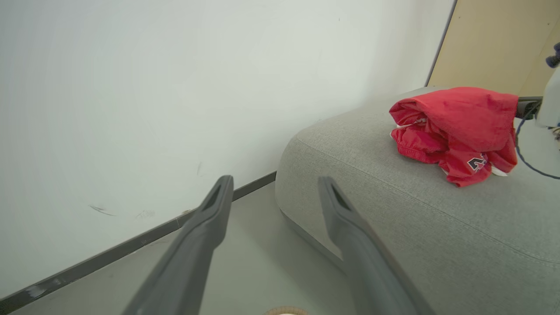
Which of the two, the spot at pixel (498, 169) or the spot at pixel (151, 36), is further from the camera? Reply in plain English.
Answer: The spot at pixel (151, 36) is more distant.
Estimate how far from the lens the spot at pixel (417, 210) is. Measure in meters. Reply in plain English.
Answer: 0.357 m or so.
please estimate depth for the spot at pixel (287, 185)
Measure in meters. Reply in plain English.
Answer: I'd say 0.578 m.
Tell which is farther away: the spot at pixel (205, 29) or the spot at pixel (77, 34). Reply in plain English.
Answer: The spot at pixel (205, 29) is further.
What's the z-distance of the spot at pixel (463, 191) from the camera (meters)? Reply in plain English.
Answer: About 0.345 m.
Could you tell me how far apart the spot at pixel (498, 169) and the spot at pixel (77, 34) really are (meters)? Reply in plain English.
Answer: I get 0.824 m.
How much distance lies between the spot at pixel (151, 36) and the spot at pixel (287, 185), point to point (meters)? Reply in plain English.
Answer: roughly 0.472 m
